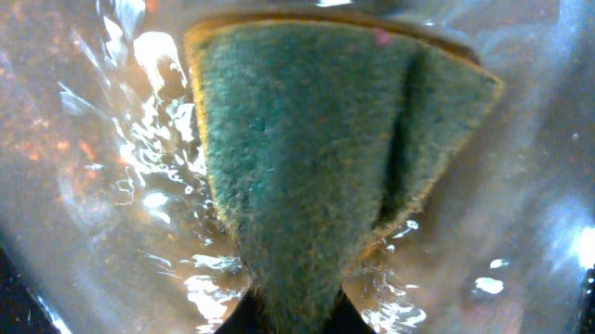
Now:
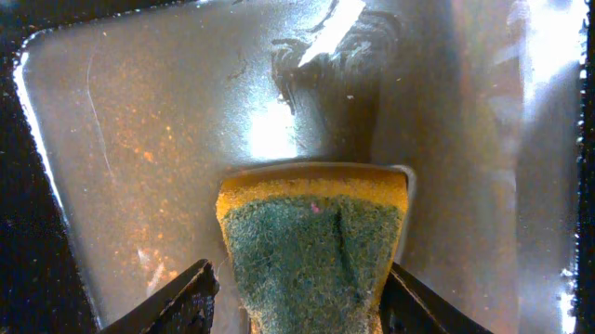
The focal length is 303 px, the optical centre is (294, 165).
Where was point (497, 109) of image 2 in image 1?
out of view
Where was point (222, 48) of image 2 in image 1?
out of view
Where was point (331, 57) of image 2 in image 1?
out of view
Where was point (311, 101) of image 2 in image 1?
out of view
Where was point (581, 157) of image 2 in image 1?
out of view
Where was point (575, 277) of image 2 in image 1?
out of view
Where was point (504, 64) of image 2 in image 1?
out of view
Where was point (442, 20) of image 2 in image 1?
out of view
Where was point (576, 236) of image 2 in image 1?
out of view
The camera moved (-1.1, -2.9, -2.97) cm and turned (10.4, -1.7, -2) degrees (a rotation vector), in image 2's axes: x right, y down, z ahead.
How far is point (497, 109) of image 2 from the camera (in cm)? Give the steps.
Match in image 1: out of view, so can't triangulate
Depth ≈ 8.6 cm
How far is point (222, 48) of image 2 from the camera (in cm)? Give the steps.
Match in image 1: out of view, so can't triangulate
Depth ≈ 9.0 cm
